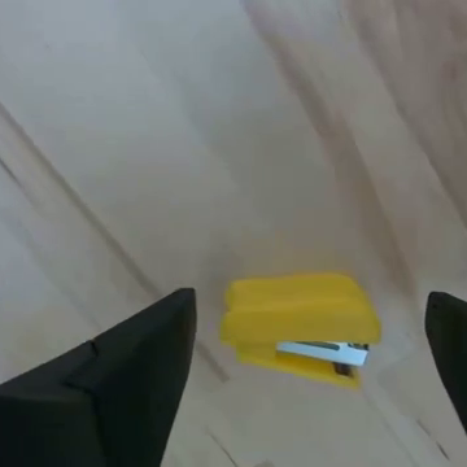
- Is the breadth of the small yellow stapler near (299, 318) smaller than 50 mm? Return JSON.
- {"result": true}
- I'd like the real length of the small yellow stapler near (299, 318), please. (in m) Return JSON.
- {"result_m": 0.037}
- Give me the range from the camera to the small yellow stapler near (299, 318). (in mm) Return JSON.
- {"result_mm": 96}
